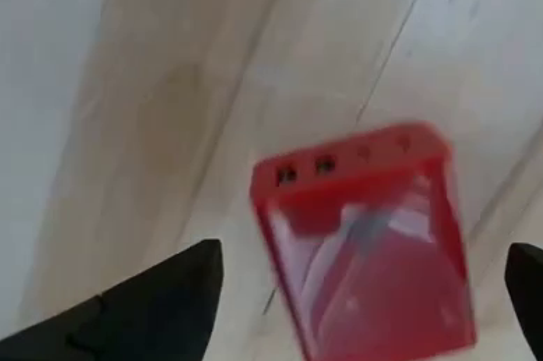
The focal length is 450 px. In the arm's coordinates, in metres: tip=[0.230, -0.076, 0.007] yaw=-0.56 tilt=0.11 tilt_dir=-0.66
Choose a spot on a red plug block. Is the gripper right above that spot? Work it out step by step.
Red plug block: at (353, 195)
Going straight down, the gripper lands at: (368, 260)
Offset right in the picture ≈ -0.004 m
Offset up in the picture ≈ 0.018 m
Picture right, in the arm's axes = (cos(yaw), sin(yaw)) = (cos(-0.56), sin(-0.56)) = (0.847, -0.531)
Picture up, in the arm's axes = (-sin(yaw), cos(yaw)) = (0.531, 0.847)
Move = offset right × picture right + offset up × picture up = -0.004 × (0.847, -0.531) + 0.018 × (0.531, 0.847) = (0.006, 0.017) m
Goal = tip + move = (0.230, -0.076) + (0.006, 0.017) = (0.236, -0.059) m
Length of the move = √(0.006² + 0.017²) = 0.018 m
Lined up (within 0.02 m)? 0.018 < 0.02, so yes
